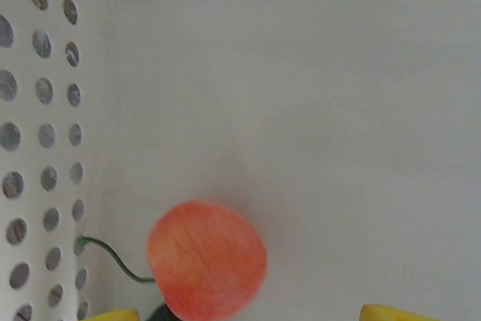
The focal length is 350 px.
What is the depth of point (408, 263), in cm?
14.5
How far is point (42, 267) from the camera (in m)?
0.12
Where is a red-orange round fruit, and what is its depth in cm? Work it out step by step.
Position in the image: (206, 253)
Opposite edges: (182, 204), (234, 315)
Size in the image = √((234 - 182)² + (315 - 204)²) = 123 px
True size ≈ 4.3 cm
Depth = focal length × true size / size in the image = 350 × 4.3 / 123 = 12.2 cm
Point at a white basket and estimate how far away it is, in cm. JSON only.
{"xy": [353, 116], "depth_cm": 13.7}
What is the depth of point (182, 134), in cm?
14.8
